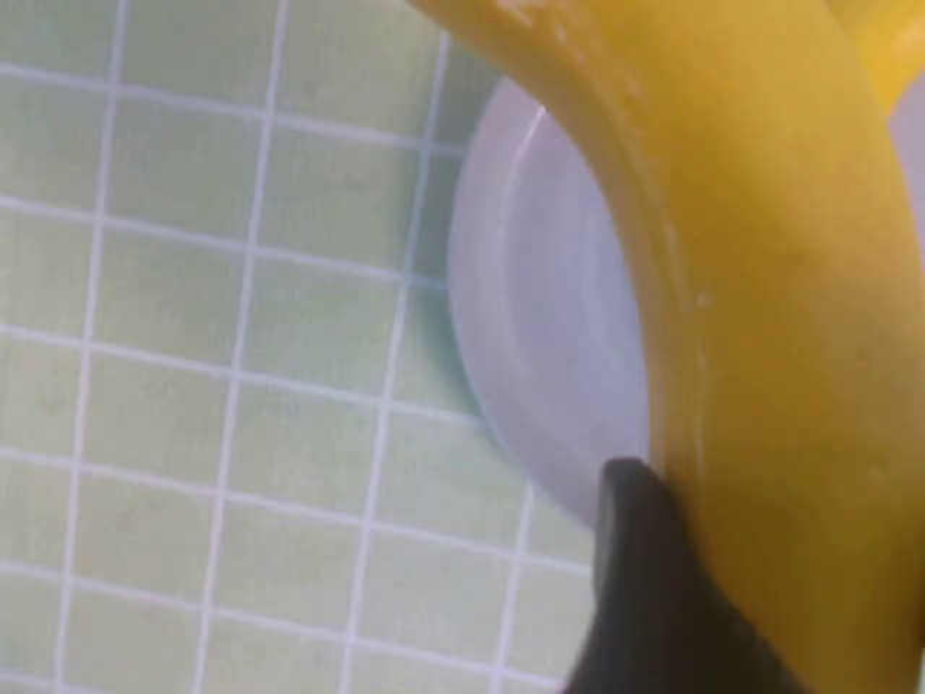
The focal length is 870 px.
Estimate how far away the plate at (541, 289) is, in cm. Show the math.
Physical span: about 13.5 cm
Edge pixels: (495, 92), (591, 525)
Span in the image = sqrt((591 - 495)^2 + (525 - 92)^2) = 444 px
Distance = focal length * physical span / span in the image = 870 * 13.5 / 444 = 26.5 cm
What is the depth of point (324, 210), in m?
0.271
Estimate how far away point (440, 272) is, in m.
0.266
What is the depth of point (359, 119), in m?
0.266
